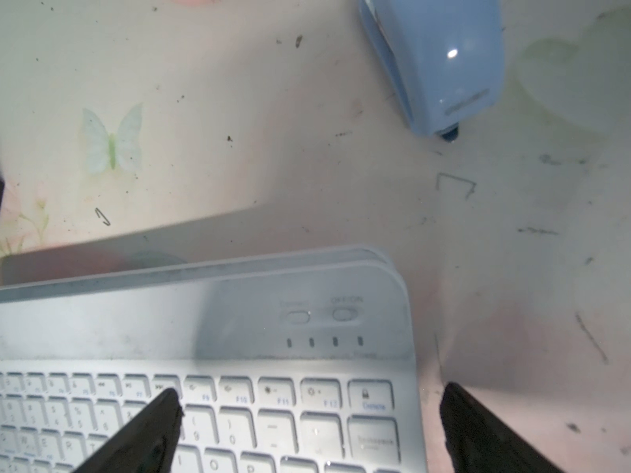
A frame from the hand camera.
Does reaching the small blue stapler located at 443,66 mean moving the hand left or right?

right

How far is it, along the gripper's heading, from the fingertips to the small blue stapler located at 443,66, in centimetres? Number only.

1.7

